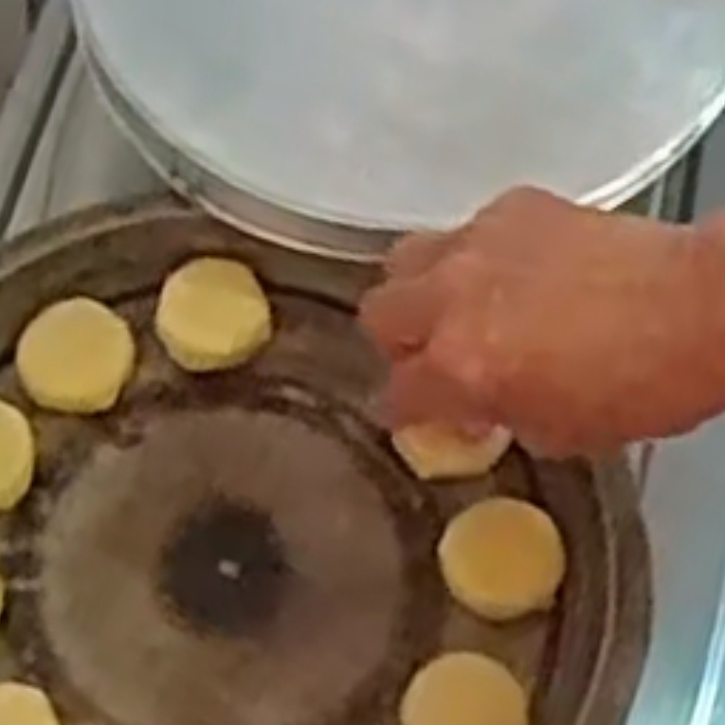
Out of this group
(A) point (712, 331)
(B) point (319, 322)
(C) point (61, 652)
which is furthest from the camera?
(B) point (319, 322)

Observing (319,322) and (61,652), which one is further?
(319,322)

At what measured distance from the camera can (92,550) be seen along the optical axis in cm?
60.1

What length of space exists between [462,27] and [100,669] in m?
0.25

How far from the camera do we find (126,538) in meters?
0.60

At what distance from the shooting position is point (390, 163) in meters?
0.61

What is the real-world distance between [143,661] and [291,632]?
4.8 cm

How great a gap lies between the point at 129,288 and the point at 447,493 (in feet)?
0.44

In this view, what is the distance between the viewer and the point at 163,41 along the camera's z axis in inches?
24.46

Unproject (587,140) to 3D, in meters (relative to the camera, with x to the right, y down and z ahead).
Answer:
(0.078, -0.077, 0.620)

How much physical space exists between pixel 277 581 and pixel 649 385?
0.504 ft

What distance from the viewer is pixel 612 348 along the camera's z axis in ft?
1.67

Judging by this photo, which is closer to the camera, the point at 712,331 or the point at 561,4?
the point at 712,331

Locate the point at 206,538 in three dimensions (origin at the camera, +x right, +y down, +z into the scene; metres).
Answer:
(-0.052, 0.058, 0.597)

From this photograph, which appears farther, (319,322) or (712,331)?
(319,322)

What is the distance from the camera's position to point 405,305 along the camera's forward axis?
1.840 feet

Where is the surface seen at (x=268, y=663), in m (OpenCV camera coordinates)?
(-0.030, 0.096, 0.584)

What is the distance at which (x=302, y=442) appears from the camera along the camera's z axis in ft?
2.02

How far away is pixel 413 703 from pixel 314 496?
0.250ft

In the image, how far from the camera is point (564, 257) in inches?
20.68

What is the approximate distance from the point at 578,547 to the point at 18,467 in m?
0.19

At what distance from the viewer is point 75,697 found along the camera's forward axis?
1.897ft

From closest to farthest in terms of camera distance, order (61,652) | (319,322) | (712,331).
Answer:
(712,331)
(61,652)
(319,322)
